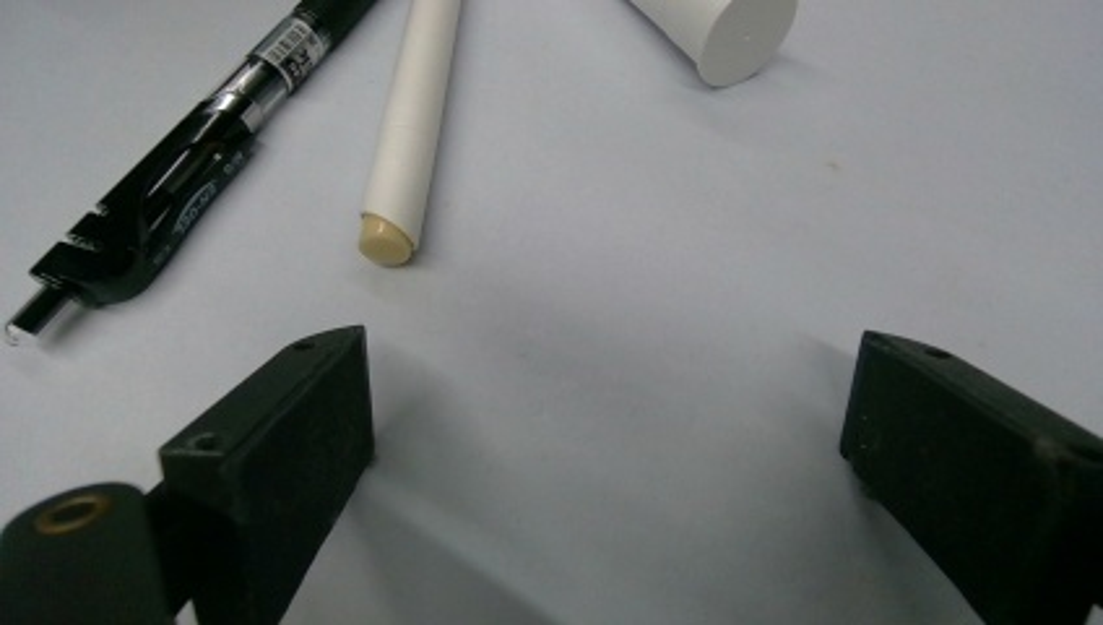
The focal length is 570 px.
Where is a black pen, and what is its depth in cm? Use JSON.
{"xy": [183, 183], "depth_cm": 11.9}
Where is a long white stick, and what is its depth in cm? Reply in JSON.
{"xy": [414, 123], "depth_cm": 12.3}
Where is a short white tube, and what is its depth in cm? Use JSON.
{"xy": [721, 29], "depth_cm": 12.7}
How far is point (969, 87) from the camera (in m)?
0.14
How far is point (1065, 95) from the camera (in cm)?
14.4
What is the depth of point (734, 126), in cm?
13.8
